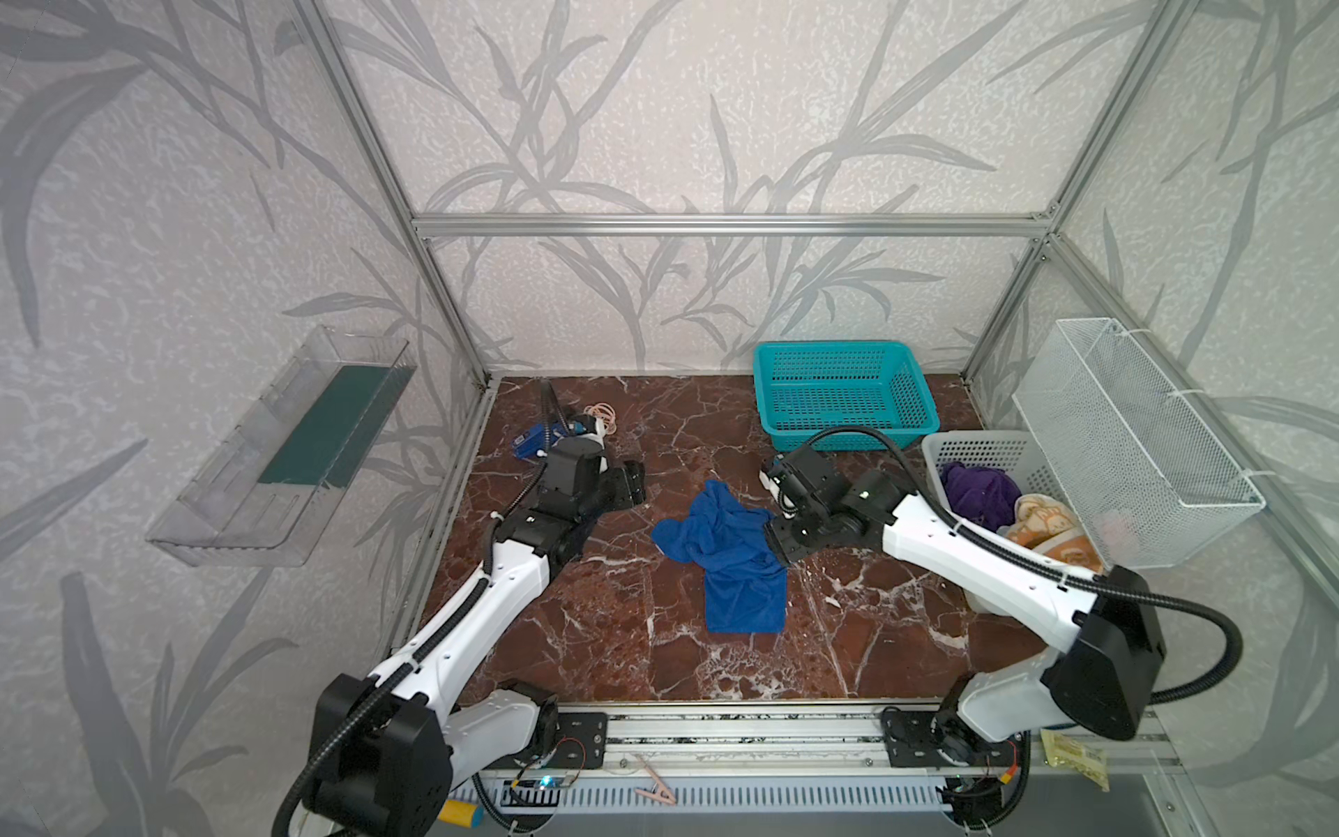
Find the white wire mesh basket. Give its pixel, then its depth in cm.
(1139, 490), 78.5 cm
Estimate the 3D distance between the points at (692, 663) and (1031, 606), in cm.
53.9
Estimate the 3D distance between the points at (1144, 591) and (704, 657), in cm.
60.0
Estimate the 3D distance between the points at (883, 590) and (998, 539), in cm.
45.7
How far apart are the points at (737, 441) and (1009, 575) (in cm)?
69.2
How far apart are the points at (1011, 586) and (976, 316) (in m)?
0.88
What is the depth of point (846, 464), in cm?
108.8
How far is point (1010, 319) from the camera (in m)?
1.13
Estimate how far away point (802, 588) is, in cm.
91.4
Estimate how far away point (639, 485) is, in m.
0.76
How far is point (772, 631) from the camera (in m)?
0.86
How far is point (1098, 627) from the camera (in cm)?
41.5
